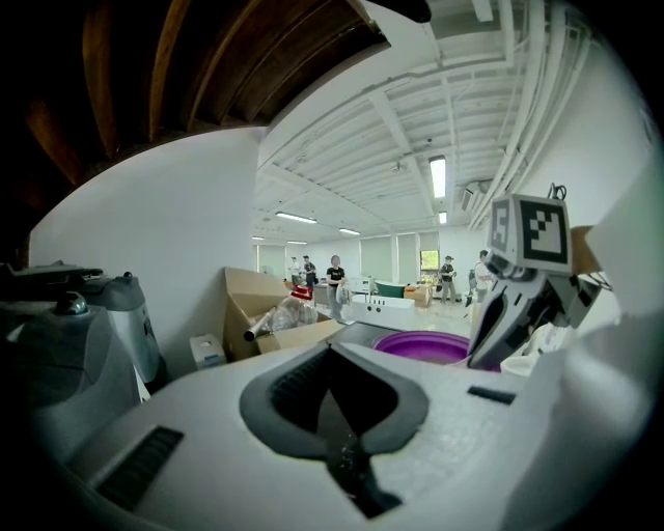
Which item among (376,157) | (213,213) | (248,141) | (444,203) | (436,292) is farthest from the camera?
(436,292)

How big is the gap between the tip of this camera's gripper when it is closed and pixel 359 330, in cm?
56.5

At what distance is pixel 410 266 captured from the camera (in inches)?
180.47

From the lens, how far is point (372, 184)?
2594 mm

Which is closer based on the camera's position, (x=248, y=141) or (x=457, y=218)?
(x=248, y=141)

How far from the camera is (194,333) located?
0.850 metres

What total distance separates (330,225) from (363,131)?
309.9 cm

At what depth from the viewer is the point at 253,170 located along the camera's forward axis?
1231mm

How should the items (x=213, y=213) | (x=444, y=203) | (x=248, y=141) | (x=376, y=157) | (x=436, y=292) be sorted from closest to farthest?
(x=213, y=213) < (x=248, y=141) < (x=376, y=157) < (x=444, y=203) < (x=436, y=292)

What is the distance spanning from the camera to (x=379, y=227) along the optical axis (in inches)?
182.30

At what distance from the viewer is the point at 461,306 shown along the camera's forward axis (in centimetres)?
370.7

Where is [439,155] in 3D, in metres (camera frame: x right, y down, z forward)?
(1.194, -1.204, 1.283)

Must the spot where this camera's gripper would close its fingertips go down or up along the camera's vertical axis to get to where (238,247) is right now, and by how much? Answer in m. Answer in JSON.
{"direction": "up", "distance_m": 0.202}

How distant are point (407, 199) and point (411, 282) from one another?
263.7 cm

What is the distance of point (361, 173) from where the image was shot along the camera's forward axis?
2.261 m

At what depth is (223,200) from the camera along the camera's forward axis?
1.035 m

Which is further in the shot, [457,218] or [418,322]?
[457,218]

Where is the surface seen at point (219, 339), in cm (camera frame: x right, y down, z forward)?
(-84.6, 57.2, 99.1)

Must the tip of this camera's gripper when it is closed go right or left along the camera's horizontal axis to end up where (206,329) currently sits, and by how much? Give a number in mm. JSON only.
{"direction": "left", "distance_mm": 906}

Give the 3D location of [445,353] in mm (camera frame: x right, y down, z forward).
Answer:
(188, 142, 199)

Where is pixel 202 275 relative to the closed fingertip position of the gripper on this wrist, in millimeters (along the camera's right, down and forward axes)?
(-908, 17, 824)

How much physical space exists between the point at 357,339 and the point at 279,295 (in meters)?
0.936

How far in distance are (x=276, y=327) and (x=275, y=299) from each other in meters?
0.471

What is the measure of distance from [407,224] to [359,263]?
1.968 m

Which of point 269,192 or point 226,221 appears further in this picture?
point 269,192

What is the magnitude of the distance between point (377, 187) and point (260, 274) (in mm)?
2592

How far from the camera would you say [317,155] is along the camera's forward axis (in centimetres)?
181.7
